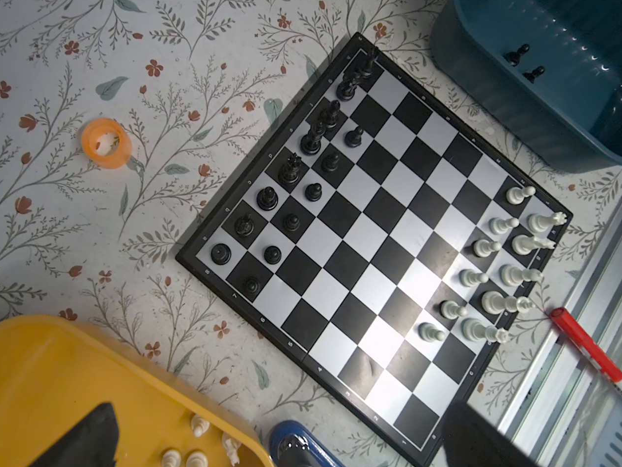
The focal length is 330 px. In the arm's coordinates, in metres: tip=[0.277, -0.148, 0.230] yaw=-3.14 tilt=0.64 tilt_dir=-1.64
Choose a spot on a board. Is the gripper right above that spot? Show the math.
Board: pixel (376, 252)
Going straight down, the gripper lands at: (264, 333)
Gap right in the image ≈ 0.105 m
Gap up in the image ≈ 0.068 m
Image right, in the arm's axes = (cos(yaw), sin(yaw)) = (cos(-3.14), sin(-3.14)) = (-1.000, -0.002)
Image up, in the arm's axes = (-sin(yaw), cos(yaw)) = (0.002, -1.000)
Move = gap right × image right + gap up × image up = 0.105 × (-1.000, -0.002) + 0.068 × (0.002, -1.000) = (-0.105, -0.068) m
New position = tip + move = (0.277, -0.148) + (-0.105, -0.068) = (0.172, -0.216) m
Length of the move = √((-0.105)² + (-0.068)²) = 0.125 m
Lined up (within 0.02 m)? 0.125 ≥ 0.02, so no
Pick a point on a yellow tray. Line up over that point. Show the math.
Yellow tray: pixel (44, 367)
Going straight down, the gripper lands at: (264, 333)
Gap right in the image ≈ -0.188 m
Gap up in the image ≈ -0.025 m
Image right, in the arm's axes = (cos(yaw), sin(yaw)) = (cos(-3.14), sin(-3.14)) = (-1.000, -0.002)
Image up, in the arm's axes = (-sin(yaw), cos(yaw)) = (0.002, -1.000)
Move = gap right × image right + gap up × image up = -0.188 × (-1.000, -0.002) + (-0.025) × (0.002, -1.000) = (0.188, 0.025) m
New position = tip + move = (0.277, -0.148) + (0.188, 0.025) = (0.465, -0.123) m
Length of the move = √(0.188² + 0.025²) = 0.190 m
Lined up already (within 0.02 m)? 0.190 ≥ 0.02, so no
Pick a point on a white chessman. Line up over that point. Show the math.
White chessman: pixel (515, 274)
Going straight down, the gripper lands at: (264, 333)
Gap right in the image ≈ 0.236 m
Gap up in the image ≈ 0.048 m
Image right, in the arm's axes = (cos(yaw), sin(yaw)) = (cos(-3.14), sin(-3.14)) = (-1.000, -0.002)
Image up, in the arm's axes = (-sin(yaw), cos(yaw)) = (0.002, -1.000)
Move = gap right × image right + gap up × image up = 0.236 × (-1.000, -0.002) + 0.048 × (0.002, -1.000) = (-0.236, -0.048) m
New position = tip + move = (0.277, -0.148) + (-0.236, -0.048) = (0.041, -0.196) m
Length of the move = √((-0.236)² + (-0.048)²) = 0.241 m
Lined up already (within 0.02 m)? 0.241 ≥ 0.02, so no
